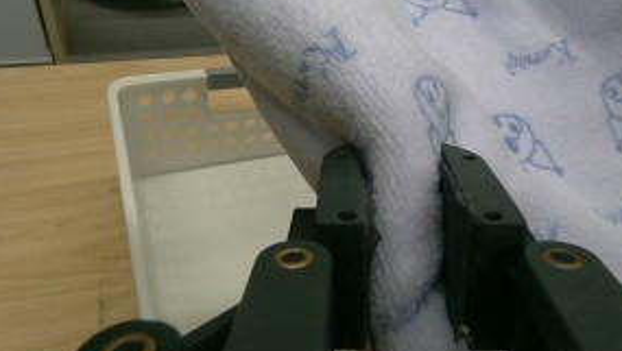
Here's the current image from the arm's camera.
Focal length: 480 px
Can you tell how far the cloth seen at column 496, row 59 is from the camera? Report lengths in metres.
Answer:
0.149
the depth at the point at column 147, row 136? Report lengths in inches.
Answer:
13.7
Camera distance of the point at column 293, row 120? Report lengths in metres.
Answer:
0.108
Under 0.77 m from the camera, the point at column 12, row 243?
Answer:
Yes
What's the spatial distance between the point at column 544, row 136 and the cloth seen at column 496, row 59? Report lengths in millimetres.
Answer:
29
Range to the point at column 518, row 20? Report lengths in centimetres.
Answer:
15.4
